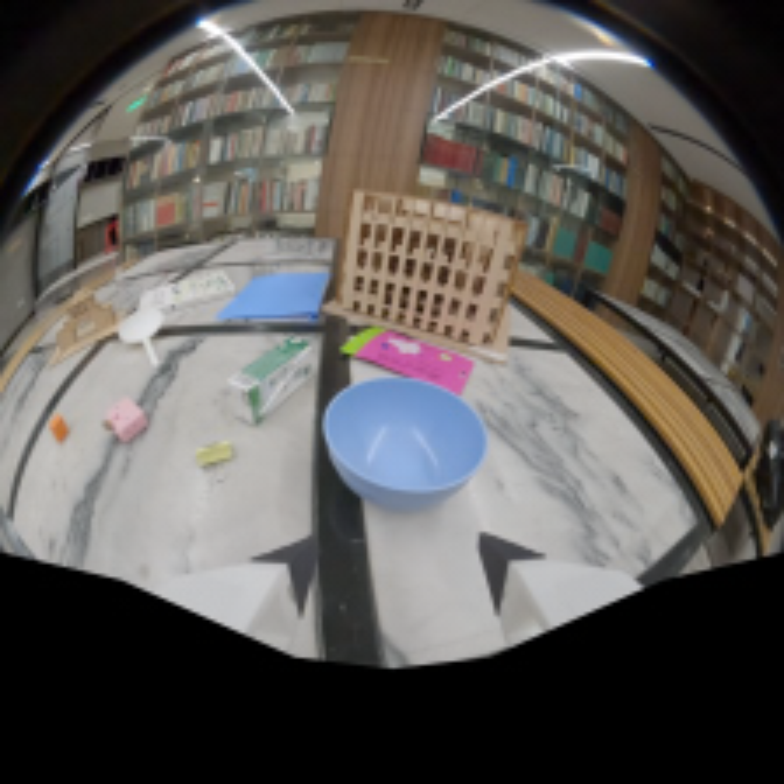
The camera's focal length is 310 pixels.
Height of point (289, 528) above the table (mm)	0
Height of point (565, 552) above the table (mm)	0
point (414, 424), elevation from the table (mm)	26
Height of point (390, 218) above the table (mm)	219
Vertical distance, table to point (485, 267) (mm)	165
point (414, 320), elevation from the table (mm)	24
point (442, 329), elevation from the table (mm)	28
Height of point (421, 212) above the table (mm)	240
